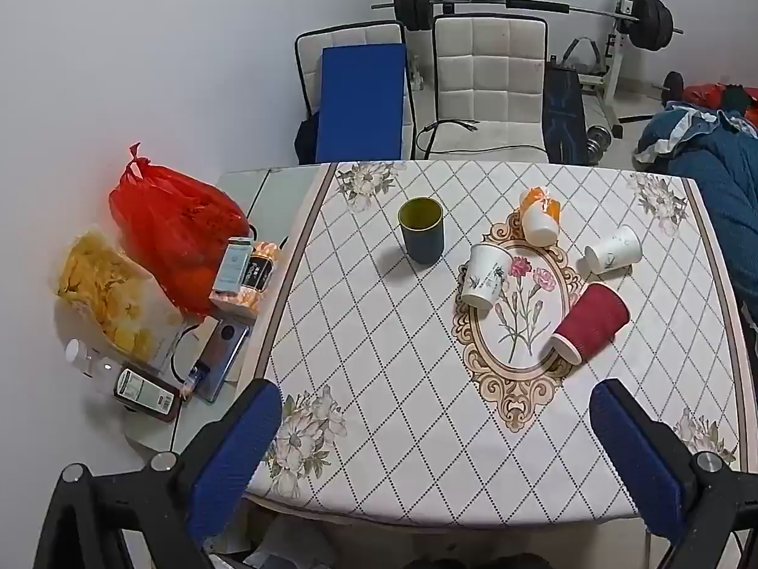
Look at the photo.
To nest the dark blue cup seen at (x=422, y=228) onto the red ribbed cup seen at (x=589, y=330), which horizontal direction must the dark blue cup seen at (x=422, y=228) move as the camera sees it: right or left?
=> Right.
Which edge of the image, left or right, should be trimmed inward to remove the red ribbed cup seen at (x=589, y=330) while keeping the dark blue cup seen at (x=422, y=228)?
=> Right.
